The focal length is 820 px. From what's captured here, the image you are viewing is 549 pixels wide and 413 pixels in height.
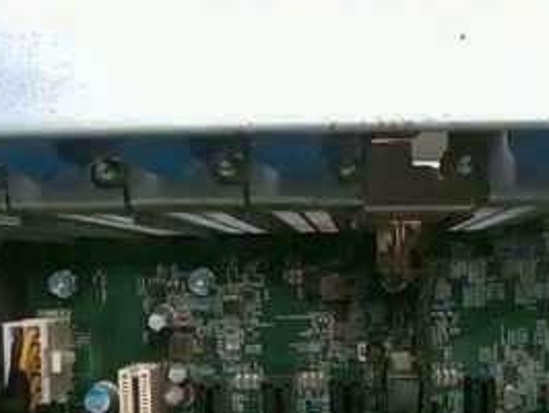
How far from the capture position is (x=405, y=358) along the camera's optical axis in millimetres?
241

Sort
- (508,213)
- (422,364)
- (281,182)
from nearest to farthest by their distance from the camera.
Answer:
(281,182), (508,213), (422,364)

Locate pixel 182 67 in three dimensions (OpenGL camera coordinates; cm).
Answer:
(-1.0, 1.6, -10.2)

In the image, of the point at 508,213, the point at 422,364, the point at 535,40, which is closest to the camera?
the point at 535,40

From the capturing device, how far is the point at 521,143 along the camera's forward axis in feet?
0.419

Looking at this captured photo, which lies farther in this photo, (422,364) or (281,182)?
(422,364)

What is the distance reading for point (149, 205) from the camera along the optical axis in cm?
14.7

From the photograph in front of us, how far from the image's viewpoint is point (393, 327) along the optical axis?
24.3cm

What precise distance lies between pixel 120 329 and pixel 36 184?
114 millimetres

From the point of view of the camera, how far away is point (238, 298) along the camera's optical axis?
0.249m

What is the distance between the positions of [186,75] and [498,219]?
0.362 feet

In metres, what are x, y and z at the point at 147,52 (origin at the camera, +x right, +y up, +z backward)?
(-0.014, 0.018, -0.102)

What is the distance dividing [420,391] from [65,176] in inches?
5.27

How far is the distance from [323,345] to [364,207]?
0.110 metres

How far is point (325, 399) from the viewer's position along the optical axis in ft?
0.796

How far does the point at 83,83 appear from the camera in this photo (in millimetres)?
103

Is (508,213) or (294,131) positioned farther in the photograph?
(508,213)

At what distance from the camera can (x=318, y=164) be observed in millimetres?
134

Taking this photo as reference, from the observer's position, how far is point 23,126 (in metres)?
0.104

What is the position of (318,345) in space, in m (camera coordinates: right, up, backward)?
(0.013, -0.042, -0.245)

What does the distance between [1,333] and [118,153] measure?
5.04 inches
